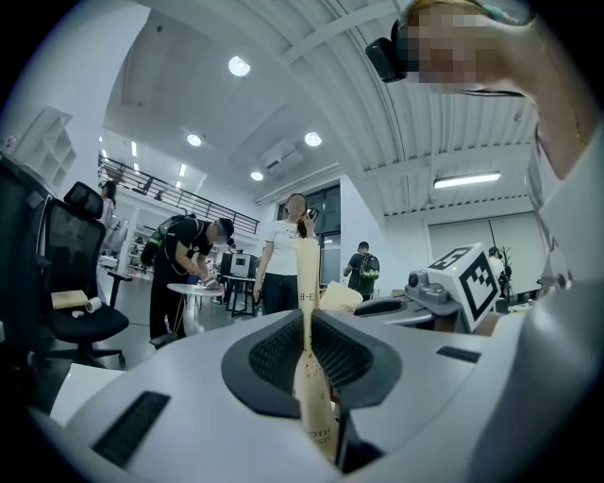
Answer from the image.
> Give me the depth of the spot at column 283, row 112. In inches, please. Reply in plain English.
The spot at column 283, row 112 sits 137.6 in from the camera.
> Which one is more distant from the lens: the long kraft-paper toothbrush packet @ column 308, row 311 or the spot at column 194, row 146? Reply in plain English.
Seen from the camera, of the long kraft-paper toothbrush packet @ column 308, row 311 and the spot at column 194, row 146 the further one is the spot at column 194, row 146.
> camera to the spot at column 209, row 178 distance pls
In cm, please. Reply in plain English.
The distance from the camera to the spot at column 209, row 178 is 558.8 cm.
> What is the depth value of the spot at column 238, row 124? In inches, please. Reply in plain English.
The depth of the spot at column 238, row 124 is 151.3 in.
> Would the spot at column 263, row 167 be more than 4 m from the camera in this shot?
Yep
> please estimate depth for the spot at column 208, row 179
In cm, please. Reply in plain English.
Relative to the camera, the spot at column 208, row 179 sits at a depth of 555.6 cm.
